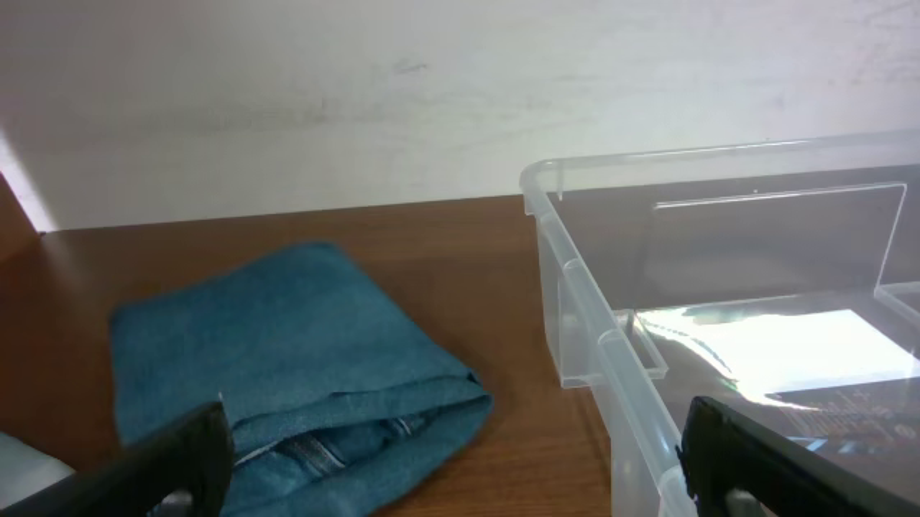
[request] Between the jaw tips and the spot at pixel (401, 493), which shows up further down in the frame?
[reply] In the frame, the spot at pixel (401, 493) appears further down.
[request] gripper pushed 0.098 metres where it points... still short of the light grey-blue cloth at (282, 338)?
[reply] yes
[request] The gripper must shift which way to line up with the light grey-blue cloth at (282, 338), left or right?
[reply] Easy: left.
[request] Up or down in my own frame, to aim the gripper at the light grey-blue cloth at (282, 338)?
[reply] Move the gripper down.
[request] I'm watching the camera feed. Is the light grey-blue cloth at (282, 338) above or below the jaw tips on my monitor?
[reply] The light grey-blue cloth at (282, 338) appears above the jaw tips in the picture.
